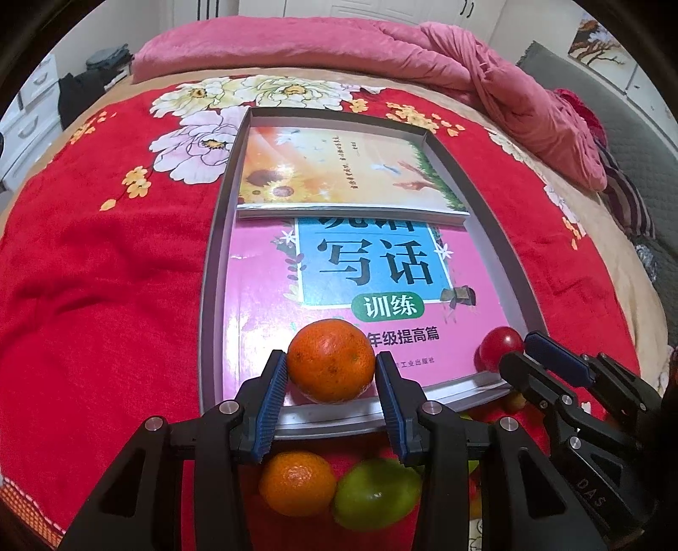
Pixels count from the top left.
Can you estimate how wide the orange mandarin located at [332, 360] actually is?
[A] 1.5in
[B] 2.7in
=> A
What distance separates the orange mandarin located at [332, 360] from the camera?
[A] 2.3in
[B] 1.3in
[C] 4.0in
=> C
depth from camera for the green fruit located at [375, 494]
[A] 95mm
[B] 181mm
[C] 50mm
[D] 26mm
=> A
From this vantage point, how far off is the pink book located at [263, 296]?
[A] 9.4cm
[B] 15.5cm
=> B
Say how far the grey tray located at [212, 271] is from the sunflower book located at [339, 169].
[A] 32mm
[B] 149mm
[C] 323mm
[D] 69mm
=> B
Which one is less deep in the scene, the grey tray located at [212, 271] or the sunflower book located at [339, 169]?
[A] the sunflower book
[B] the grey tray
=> B
